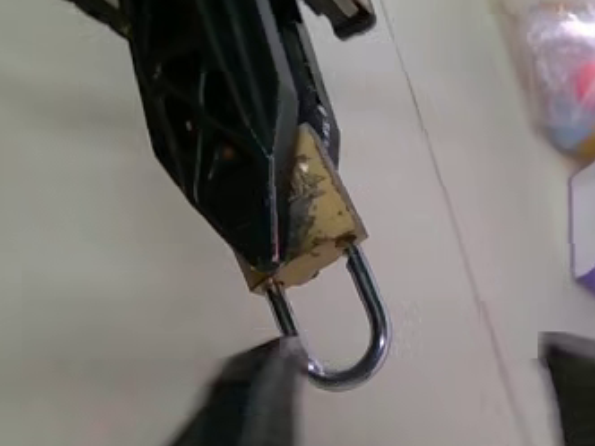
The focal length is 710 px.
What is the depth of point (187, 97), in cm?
13.0
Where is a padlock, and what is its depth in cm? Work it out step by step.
Pixel: (327, 230)
Opposite edges: (257, 291), (365, 237)
Size in pixels = sqrt((365 - 257)^2 + (291 - 237)^2) = 121 px
Physical size ≈ 2.4 cm
Distance = focal length * physical size / size in pixels = 710 * 2.4 / 121 = 14.1 cm
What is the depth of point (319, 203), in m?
0.14
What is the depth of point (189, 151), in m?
0.13
